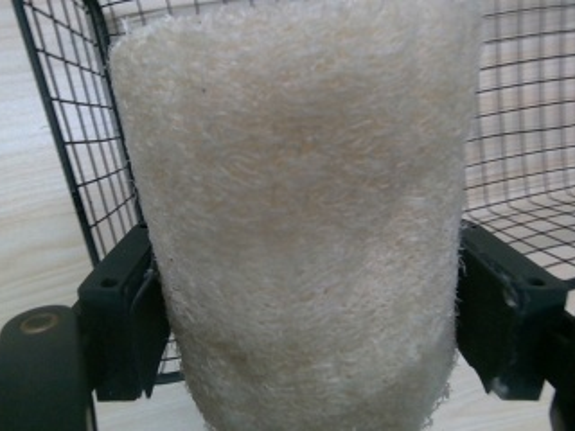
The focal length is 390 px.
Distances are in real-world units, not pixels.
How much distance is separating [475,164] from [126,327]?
0.217m

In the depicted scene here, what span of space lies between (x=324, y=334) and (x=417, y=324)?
1.7 cm

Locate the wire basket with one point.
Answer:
(534, 162)

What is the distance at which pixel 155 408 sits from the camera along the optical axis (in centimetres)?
22.4

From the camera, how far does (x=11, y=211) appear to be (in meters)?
0.186

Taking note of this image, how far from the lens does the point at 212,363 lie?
6.9 cm

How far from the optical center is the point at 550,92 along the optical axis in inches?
8.98

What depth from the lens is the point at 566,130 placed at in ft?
0.771

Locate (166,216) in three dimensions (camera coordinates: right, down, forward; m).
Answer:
(-0.019, 0.000, 0.061)

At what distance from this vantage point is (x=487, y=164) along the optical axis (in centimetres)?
23.0

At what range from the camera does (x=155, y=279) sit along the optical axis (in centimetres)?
7.7

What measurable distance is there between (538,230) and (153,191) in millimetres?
256

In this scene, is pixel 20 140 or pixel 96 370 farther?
pixel 20 140

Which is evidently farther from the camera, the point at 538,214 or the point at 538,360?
the point at 538,214

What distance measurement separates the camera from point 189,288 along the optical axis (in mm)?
65

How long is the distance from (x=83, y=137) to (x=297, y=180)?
0.170 meters

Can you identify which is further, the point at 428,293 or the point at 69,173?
the point at 69,173

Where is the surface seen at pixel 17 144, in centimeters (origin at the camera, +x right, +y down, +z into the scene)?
(-13.1, -3.4, 18.0)
